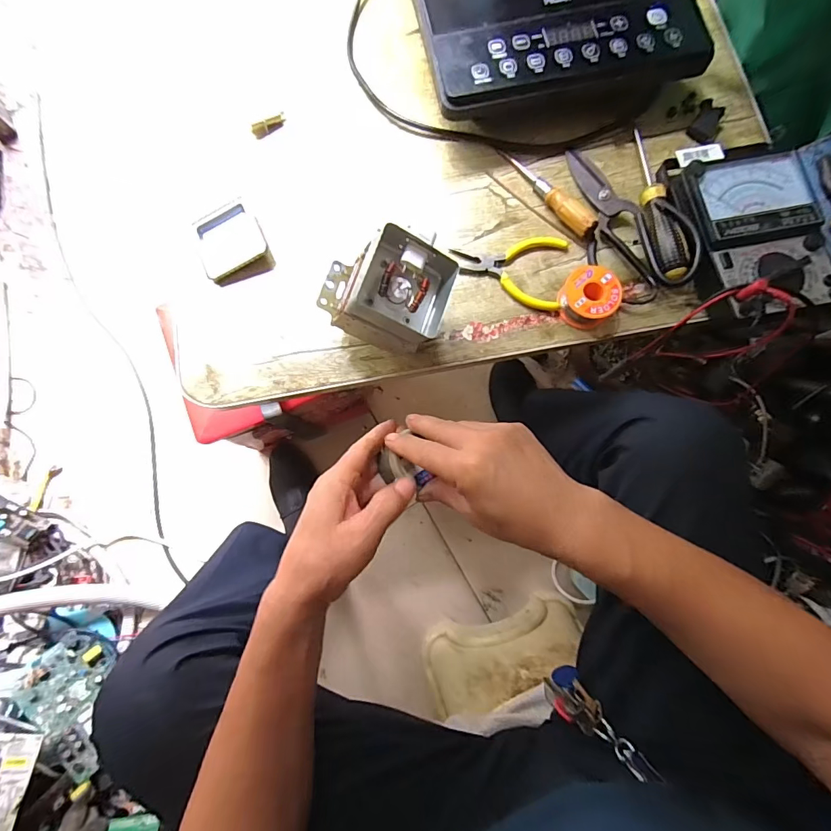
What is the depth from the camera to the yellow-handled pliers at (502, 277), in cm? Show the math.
Edge pixels: (448, 251), (559, 310)
Real span across the view ≈ 12.9 cm
Span in pixels = √((559 - 448)² + (310 - 251)²) = 126 px
Focal length ≈ 430 px
Distance from the camera = focal length · real span / span in pixels = 430 · 12.9 / 126 = 44.0 cm
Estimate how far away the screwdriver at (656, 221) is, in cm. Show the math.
Edge pixels: (638, 130), (666, 285)
Real span across the view ≈ 16.1 cm
Span in pixels = √((666 - 638)² + (285 - 130)²) = 158 px
Distance from the camera = focal length · real span / span in pixels = 430 · 16.1 / 158 = 43.8 cm
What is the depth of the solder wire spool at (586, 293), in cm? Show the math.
Edge pixels: (557, 297), (623, 297)
Real span across the view ≈ 6.6 cm
Span in pixels = 623 - 557 = 66 px
Distance from the camera = focal length · real span / span in pixels = 430 · 6.6 / 66 = 43.0 cm
